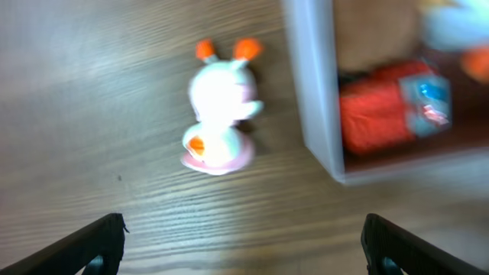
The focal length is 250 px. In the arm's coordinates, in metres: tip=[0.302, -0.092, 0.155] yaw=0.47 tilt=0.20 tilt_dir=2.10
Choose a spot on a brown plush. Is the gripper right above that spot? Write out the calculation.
Brown plush: at (377, 24)
Spot straight below the gripper: (246, 134)
Error right in the picture ≈ 0.086 m
Error up in the picture ≈ 0.089 m
Picture right, in the arm's axes = (cos(yaw), sin(yaw)) = (cos(0.47), sin(0.47)) = (0.892, 0.453)
Picture up, in the arm's axes = (-sin(yaw), cos(yaw)) = (-0.453, 0.892)
Move = error right × picture right + error up × picture up = 0.086 × (0.892, 0.453) + 0.089 × (-0.453, 0.892) = (0.036, 0.118) m
Target = tip + move = (0.302, -0.092) + (0.036, 0.118) = (0.338, 0.026) m
Length of the move = √(0.036² + 0.118²) = 0.123 m
Lined up (within 0.02 m)? 0.123 ≥ 0.02, so no
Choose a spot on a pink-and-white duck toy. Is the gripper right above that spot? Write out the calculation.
Pink-and-white duck toy: at (219, 147)
Spot straight below the gripper: (246, 134)
Error right in the picture ≈ -0.023 m
Error up in the picture ≈ -0.005 m
Picture right, in the arm's axes = (cos(yaw), sin(yaw)) = (cos(0.47), sin(0.47)) = (0.892, 0.453)
Picture up, in the arm's axes = (-sin(yaw), cos(yaw)) = (-0.453, 0.892)
Move = error right × picture right + error up × picture up = -0.023 × (0.892, 0.453) + (-0.005) × (-0.453, 0.892) = (-0.018, -0.015) m
Target = tip + move = (0.302, -0.092) + (-0.018, -0.015) = (0.284, -0.107) m
Length of the move = √((-0.018)² + (-0.015)²) = 0.023 m
Lined up (within 0.02 m)? 0.023 ≥ 0.02, so no
